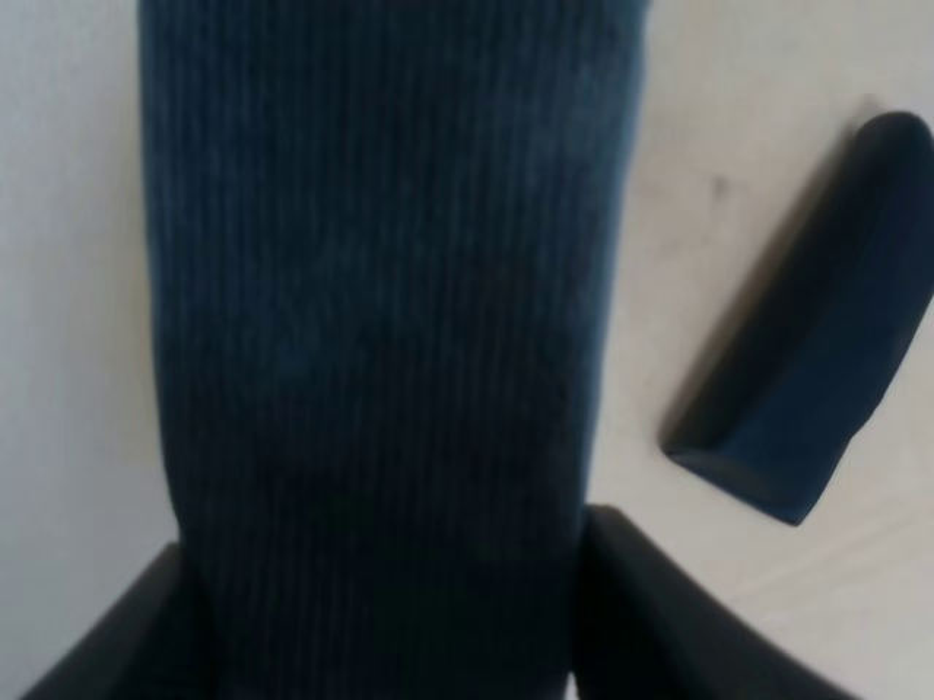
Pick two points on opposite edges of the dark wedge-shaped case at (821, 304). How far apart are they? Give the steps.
Physical size ≈ 6.3 cm
Edge pixels: (770, 272), (904, 357)
Size in pixels = √((904 − 770)² + (357 − 272)²) = 159 px
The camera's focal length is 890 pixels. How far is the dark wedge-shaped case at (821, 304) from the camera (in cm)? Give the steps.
Depth = focal length × physical size ÷ size in pixels = 890 × 6.3 ÷ 159 = 35.3 cm
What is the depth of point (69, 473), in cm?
30.7
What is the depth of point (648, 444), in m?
0.366
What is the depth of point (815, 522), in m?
0.384
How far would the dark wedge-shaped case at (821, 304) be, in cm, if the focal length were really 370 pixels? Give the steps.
Depth = focal length × physical size ÷ size in pixels = 370 × 6.3 ÷ 159 = 14.7 cm
